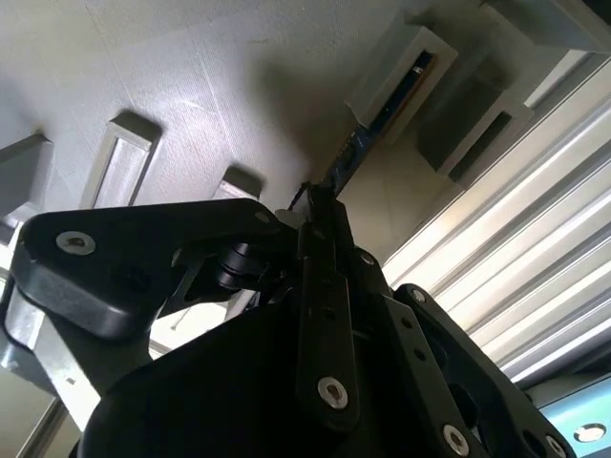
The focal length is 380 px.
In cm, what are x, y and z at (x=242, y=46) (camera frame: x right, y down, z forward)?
(-2.3, -6.7, 13.7)

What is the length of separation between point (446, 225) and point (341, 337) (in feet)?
0.41

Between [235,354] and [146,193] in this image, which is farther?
[146,193]

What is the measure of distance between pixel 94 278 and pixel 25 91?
11.9 centimetres

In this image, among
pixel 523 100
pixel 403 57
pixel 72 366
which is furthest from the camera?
pixel 523 100

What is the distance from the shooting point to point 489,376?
9.0cm

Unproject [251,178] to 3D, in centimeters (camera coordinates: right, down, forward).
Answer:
(-2.3, -2.1, 16.3)

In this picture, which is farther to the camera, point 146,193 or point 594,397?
point 594,397

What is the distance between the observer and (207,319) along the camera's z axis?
0.704 ft

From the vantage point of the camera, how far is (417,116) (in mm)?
151

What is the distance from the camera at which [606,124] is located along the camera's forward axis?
0.16 metres

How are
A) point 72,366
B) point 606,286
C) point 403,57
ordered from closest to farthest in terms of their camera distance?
point 72,366, point 403,57, point 606,286

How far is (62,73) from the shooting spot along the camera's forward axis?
141 mm

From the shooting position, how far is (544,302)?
212 mm

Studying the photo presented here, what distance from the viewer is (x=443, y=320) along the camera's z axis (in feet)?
0.35

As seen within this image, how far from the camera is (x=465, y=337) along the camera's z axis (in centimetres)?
10.3

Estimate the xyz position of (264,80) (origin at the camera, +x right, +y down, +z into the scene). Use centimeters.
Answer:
(-1.5, -5.6, 14.3)

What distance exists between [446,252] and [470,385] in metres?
0.11

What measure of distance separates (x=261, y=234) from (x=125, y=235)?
0.04 metres

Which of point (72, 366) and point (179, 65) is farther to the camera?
point (179, 65)

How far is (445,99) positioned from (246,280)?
10.5 cm

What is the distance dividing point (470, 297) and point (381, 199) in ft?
0.28

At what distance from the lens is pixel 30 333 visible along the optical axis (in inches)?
2.76
